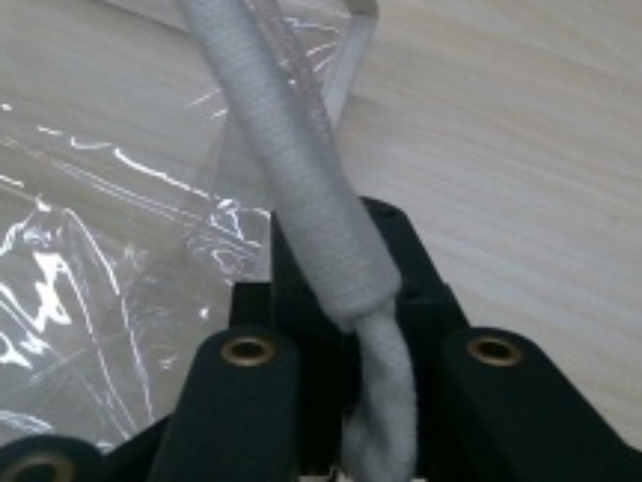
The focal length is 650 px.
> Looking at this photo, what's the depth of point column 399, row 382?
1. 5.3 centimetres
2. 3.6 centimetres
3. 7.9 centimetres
3. 7.9 centimetres
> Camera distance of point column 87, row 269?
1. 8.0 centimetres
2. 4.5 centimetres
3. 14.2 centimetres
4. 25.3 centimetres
4. 25.3 centimetres
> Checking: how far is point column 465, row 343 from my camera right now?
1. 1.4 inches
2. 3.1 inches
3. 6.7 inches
2. 3.1 inches
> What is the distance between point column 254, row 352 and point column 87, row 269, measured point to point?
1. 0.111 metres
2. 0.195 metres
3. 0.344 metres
2. 0.195 metres
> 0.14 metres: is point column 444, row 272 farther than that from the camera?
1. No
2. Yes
2. Yes
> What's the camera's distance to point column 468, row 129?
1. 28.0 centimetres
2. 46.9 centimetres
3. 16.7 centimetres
1. 28.0 centimetres
